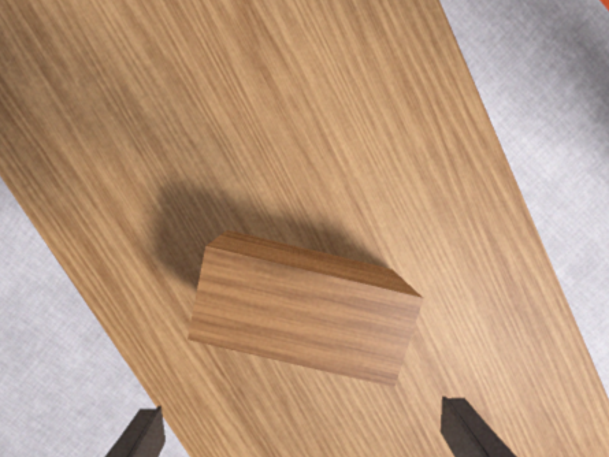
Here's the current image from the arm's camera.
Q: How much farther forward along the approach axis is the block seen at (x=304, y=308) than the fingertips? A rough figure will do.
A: 8 centimetres
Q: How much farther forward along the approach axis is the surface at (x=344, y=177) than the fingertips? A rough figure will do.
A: 15 centimetres
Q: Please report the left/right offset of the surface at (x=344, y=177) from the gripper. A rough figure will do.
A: right: 3 centimetres
